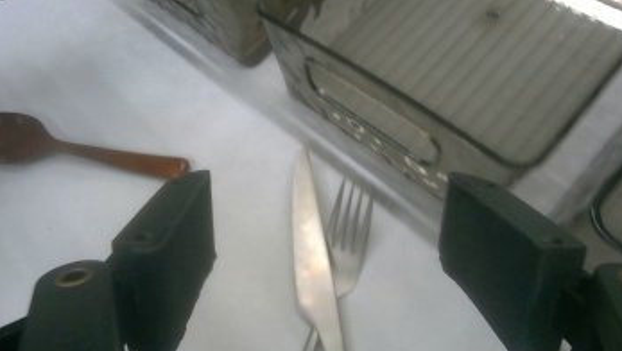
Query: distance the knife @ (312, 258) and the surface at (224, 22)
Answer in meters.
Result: 0.155 m
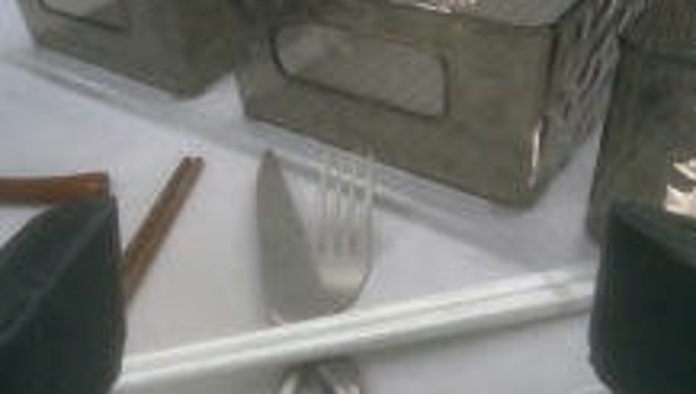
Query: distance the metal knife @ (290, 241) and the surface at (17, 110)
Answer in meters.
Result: 0.202 m
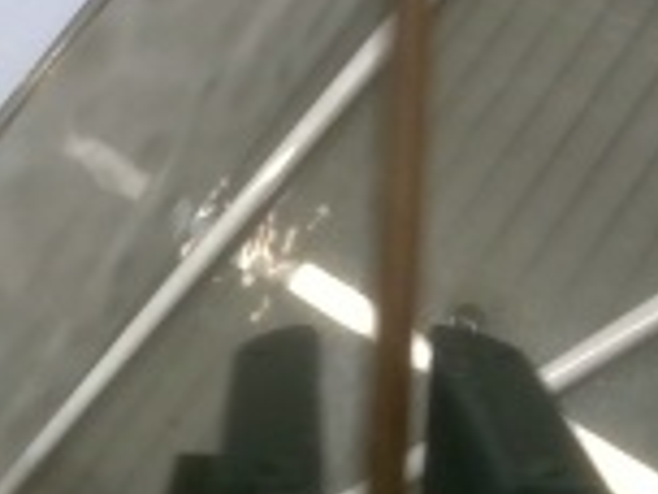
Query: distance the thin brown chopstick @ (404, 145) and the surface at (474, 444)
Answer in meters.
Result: 0.157 m
